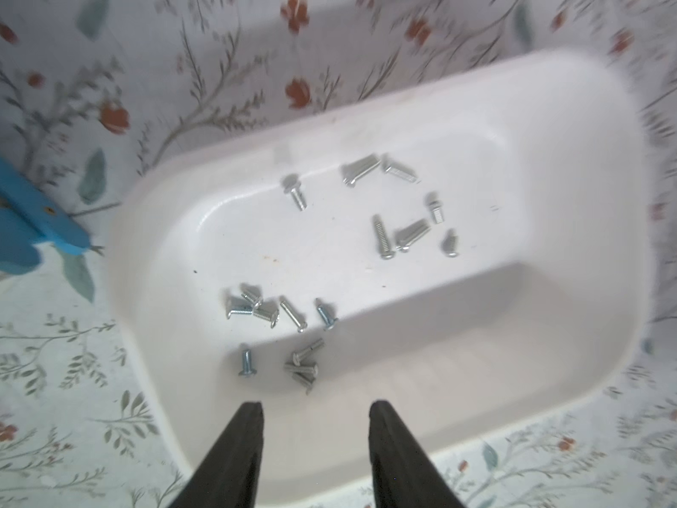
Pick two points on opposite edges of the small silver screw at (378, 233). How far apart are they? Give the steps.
Actual size ≈ 2.5 cm
Opposite edges: (373, 219), (389, 258)
Size in pixels = √((389 − 373)² + (258 − 219)²) = 42 px
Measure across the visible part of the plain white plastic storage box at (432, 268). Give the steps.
Actual size ≈ 24.9 cm
Opposite edges: (132, 360), (645, 203)
Size in pixels = √((645 − 132)² + (360 − 203)²) = 536 px
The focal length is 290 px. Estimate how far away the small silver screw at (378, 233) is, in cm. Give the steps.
Distance from the camera = focal length × actual size / size in pixels = 290 × 2.5 / 42 = 17.3 cm
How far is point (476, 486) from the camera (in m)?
0.226
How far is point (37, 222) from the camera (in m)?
0.148
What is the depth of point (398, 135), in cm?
16.9
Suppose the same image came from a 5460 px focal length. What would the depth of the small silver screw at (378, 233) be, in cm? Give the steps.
Distance from the camera = focal length × actual size / size in pixels = 5460 × 2.5 / 42 = 325.0 cm
